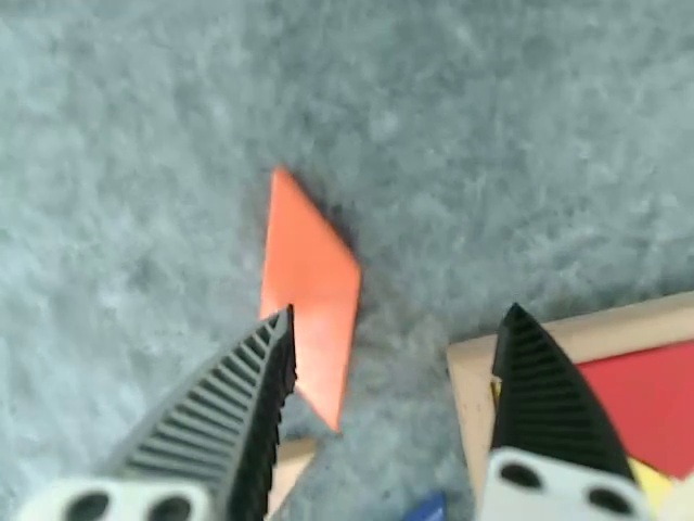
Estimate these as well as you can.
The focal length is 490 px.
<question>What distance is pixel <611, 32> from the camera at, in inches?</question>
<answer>4.7 inches.</answer>
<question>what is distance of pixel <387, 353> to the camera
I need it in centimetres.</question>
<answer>14.5 centimetres.</answer>
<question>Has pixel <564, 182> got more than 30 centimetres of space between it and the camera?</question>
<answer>No.</answer>
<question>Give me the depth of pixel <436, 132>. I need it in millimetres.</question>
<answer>126 millimetres.</answer>
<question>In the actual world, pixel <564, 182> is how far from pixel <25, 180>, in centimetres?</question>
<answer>14.2 centimetres.</answer>
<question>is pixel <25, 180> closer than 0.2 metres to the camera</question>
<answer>Yes.</answer>
